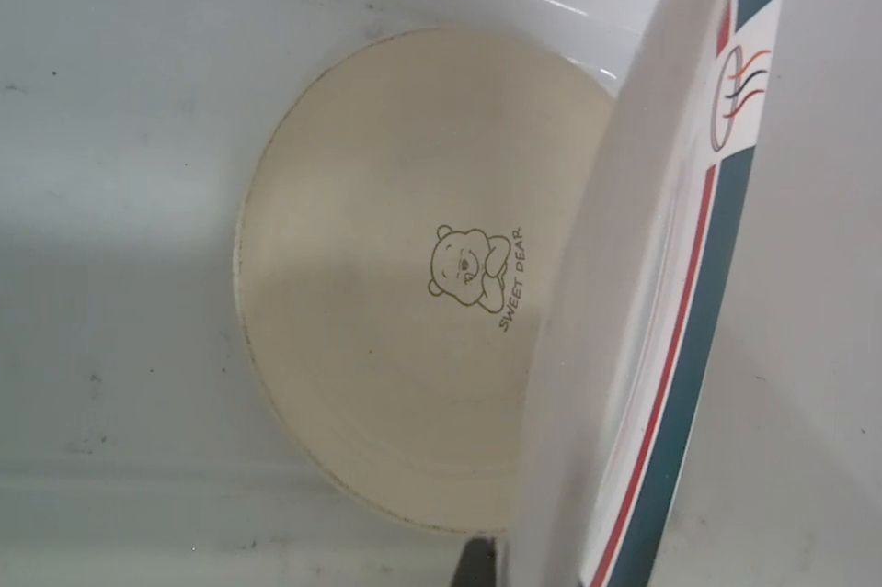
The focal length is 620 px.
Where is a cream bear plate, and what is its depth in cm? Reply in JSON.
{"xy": [416, 187], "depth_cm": 26.2}
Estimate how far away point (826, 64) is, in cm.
27.0
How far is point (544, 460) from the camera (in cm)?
8.0
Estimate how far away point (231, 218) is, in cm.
24.7
